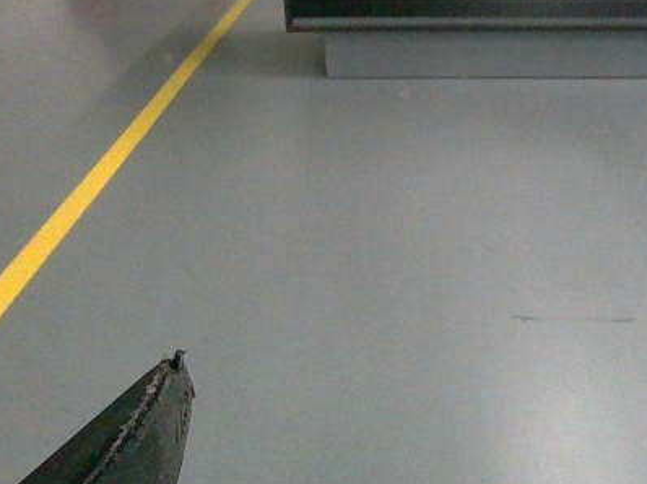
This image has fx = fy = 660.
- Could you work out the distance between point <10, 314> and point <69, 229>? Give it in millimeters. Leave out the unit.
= 226
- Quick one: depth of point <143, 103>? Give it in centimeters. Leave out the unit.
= 172.9
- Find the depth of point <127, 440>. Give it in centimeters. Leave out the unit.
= 8.4
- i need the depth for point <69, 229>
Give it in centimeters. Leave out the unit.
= 122.1
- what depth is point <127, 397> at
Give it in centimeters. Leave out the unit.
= 9.4
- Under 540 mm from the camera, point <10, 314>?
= no
